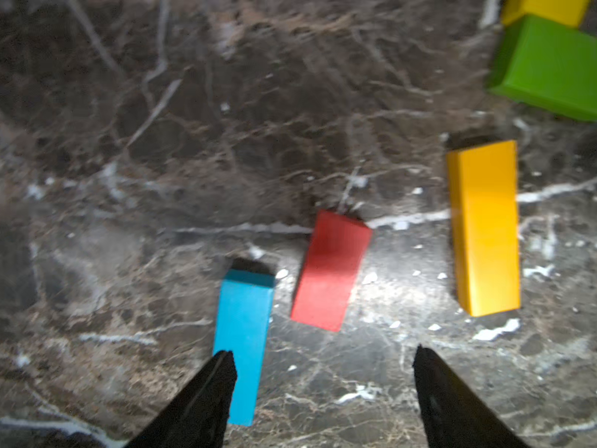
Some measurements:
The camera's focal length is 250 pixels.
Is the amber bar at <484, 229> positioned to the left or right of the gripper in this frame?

right

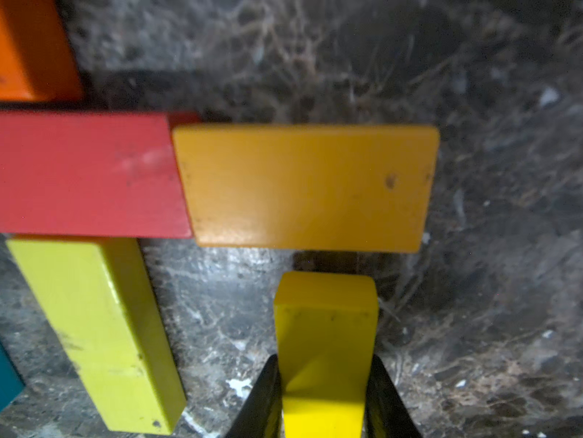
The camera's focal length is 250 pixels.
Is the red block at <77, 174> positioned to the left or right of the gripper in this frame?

left

